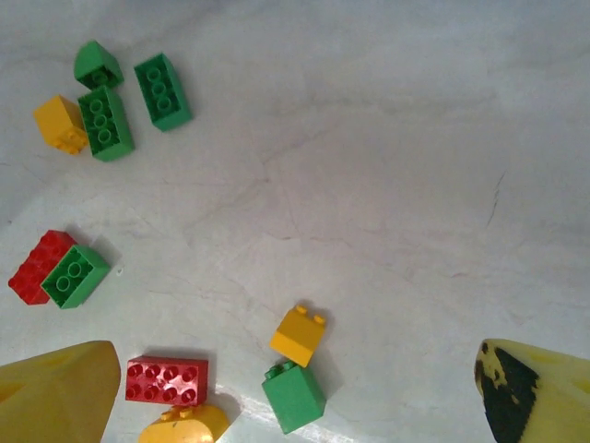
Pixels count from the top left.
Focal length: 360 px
The breadth of the yellow lego at (298,336) is about 31 millimetres.
A ruler laid along the green lego at (160,87) would read about 68 millimetres.
The physical width of the chunky green brick at (296,397) comes out to 37 millimetres.
Between the green lego at (160,87) and the chunky green brick at (296,397), the lens is nearest to the chunky green brick.
